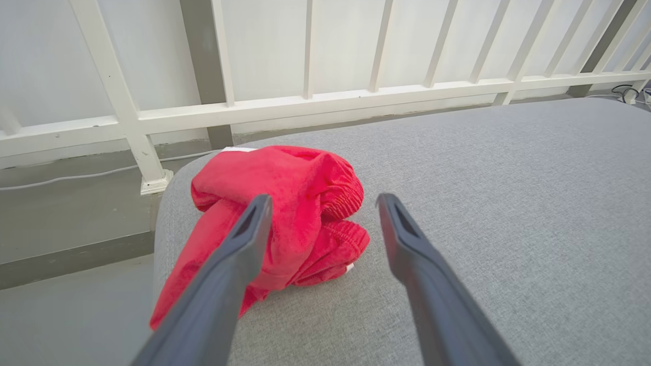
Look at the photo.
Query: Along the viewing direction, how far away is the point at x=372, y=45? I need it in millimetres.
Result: 735 mm
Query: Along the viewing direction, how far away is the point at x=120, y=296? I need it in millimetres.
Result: 474 mm
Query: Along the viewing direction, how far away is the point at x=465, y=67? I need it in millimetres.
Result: 935 mm
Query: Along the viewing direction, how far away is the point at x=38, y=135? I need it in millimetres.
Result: 500 mm
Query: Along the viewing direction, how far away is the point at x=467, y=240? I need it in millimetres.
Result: 211 mm
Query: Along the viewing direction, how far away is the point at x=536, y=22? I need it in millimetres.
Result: 837 mm
